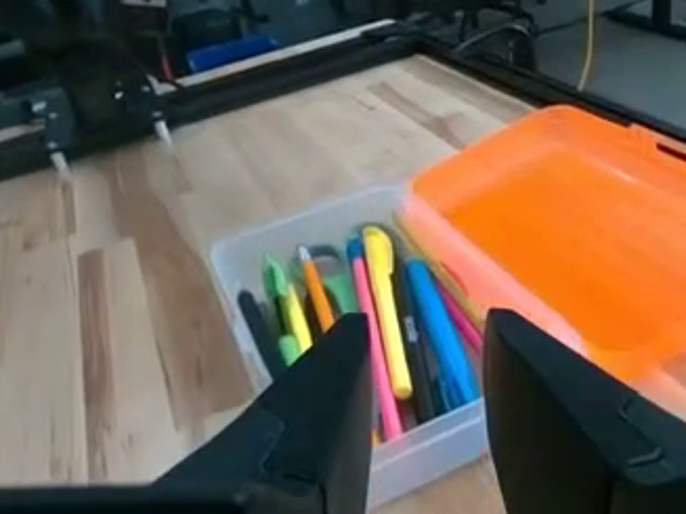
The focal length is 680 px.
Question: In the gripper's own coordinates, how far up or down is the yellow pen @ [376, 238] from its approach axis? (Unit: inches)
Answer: down: 3.9

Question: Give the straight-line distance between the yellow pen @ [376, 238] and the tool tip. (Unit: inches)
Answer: 12.1

